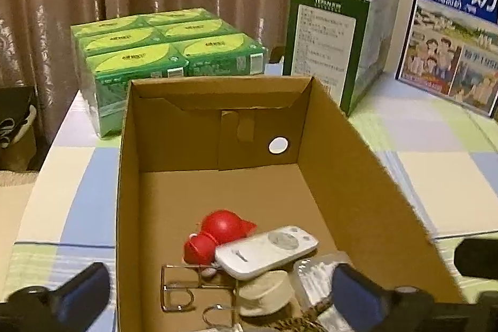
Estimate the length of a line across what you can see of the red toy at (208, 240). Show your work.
True span ≈ 6.6 cm
Endpoints: (184, 259), (239, 216)
Apparent span = sqrt((239 - 184)^2 + (259 - 216)^2) = 70 px
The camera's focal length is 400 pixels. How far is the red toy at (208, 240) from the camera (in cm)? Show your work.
Distance = focal length * true span / apparent span = 400 * 6.6 / 70 = 37.7 cm
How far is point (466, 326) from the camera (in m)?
0.070
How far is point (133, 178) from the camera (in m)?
0.389
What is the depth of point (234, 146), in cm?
48.3
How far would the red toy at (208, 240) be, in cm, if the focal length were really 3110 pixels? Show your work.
Distance = focal length * true span / apparent span = 3110 * 6.6 / 70 = 293.2 cm
